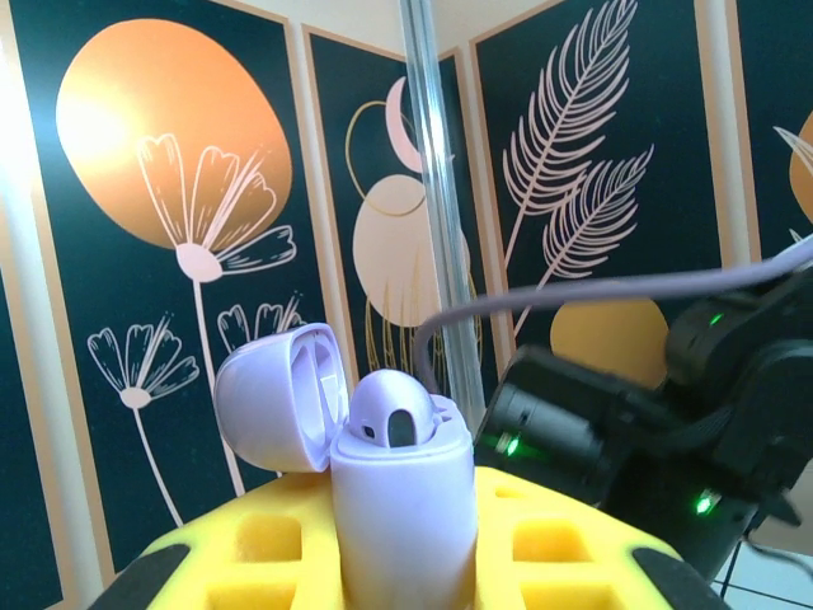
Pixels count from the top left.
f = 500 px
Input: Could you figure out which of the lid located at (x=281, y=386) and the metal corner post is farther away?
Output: The metal corner post, by depth.
